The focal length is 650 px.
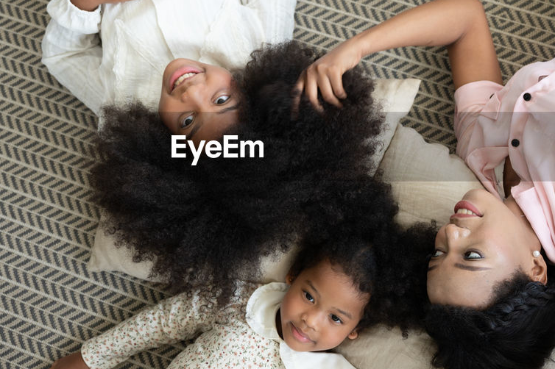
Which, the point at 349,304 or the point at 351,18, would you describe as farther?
the point at 351,18

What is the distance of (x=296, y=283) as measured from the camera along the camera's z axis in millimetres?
1169

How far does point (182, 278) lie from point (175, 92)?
0.33 metres

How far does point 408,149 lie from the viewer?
125 cm

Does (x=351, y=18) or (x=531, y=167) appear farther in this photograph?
(x=351, y=18)

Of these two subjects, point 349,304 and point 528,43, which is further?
point 528,43

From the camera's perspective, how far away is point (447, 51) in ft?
4.55

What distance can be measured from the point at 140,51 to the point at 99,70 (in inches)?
4.2

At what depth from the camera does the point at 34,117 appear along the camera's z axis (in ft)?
4.61

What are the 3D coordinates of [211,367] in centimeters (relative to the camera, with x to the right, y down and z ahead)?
(-12, 33, 120)

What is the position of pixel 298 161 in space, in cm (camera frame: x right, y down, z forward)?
(4, -4, 110)

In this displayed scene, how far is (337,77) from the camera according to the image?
1.12 metres

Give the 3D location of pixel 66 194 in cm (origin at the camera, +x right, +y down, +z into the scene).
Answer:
(-44, 2, 138)

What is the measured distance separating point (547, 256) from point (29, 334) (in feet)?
3.32

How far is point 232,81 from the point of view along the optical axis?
1.12 meters

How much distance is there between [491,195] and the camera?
3.50ft

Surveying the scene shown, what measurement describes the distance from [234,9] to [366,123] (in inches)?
14.0

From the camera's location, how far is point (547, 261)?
1.14 metres

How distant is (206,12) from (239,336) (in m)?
0.61

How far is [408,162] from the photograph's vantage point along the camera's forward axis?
48.9 inches

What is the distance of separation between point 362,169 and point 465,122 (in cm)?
24
